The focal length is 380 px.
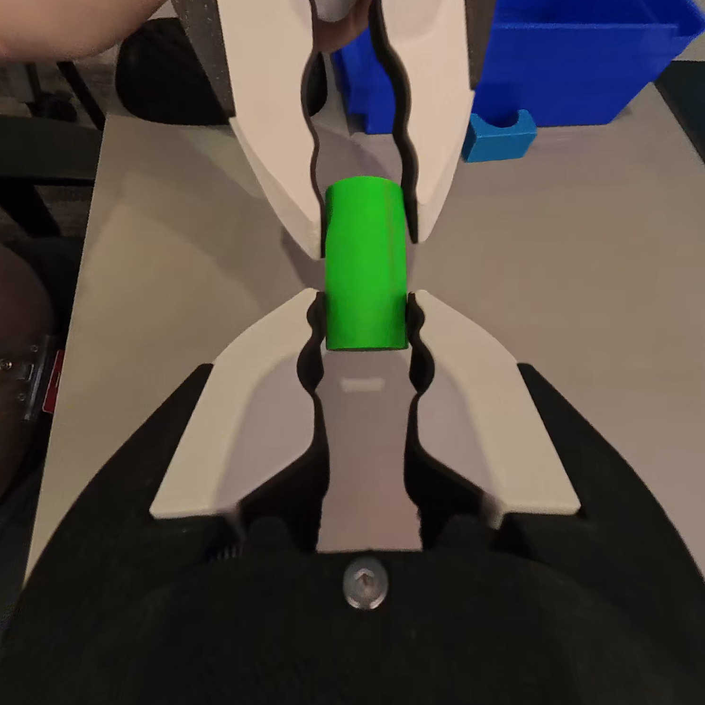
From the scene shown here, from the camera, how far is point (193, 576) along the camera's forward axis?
0.181 feet

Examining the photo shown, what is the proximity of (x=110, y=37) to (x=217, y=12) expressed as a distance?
23.0 cm

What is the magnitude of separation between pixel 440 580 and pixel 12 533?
40.9 centimetres

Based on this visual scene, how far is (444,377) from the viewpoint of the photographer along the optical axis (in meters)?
0.09

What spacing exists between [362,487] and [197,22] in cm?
23.4

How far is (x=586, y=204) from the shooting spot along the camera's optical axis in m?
0.33

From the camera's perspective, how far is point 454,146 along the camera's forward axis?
125 mm

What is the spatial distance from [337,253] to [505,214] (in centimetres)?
25.4

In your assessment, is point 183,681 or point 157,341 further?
point 157,341

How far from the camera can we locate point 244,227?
0.988 ft

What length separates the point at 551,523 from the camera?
6.3 cm

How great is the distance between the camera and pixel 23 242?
1.518 feet

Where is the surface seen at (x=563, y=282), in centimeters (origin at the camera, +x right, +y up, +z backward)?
(17.7, 5.9, -30.4)

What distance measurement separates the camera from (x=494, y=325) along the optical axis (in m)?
0.29

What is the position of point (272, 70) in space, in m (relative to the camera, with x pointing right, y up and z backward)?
(-0.024, 0.085, -0.109)

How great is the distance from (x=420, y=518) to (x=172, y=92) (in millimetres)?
386

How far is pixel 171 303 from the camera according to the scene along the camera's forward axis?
278mm

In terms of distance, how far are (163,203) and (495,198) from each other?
0.924 feet

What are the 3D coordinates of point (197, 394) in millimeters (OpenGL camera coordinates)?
(-34, -9, -89)
